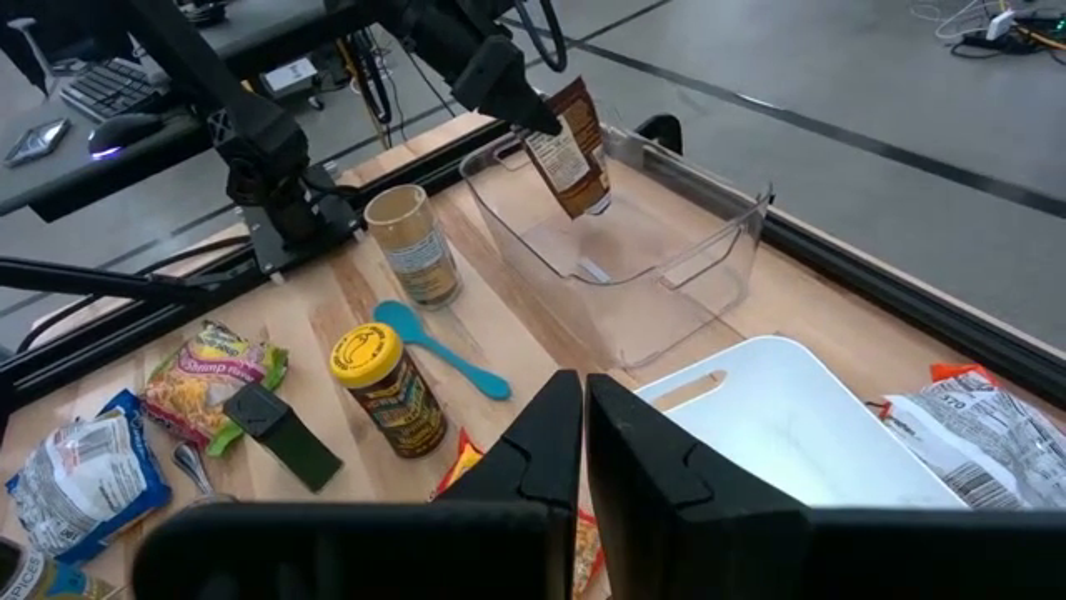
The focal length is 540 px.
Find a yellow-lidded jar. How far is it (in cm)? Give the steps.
Location: (372, 365)
Opposite edges: (366, 410), (416, 369)
Size in pixels = sqrt((416 - 366)^2 + (410 - 369)^2) = 65 px
Real size ≈ 4.4 cm
Depth = focal length * real size / size in pixels = 540 * 4.4 / 65 = 36.6 cm
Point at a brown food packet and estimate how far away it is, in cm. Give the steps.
Location: (568, 155)
Opposite edges: (538, 170), (602, 138)
Size in pixels = sqrt((602 - 538)^2 + (170 - 138)^2) = 72 px
Real size ≈ 7.0 cm
Depth = focal length * real size / size in pixels = 540 * 7.0 / 72 = 52.5 cm
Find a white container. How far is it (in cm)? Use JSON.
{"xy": [783, 419], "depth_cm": 36.1}
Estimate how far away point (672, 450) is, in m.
0.071
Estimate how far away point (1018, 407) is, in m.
0.307
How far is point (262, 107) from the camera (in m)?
0.562
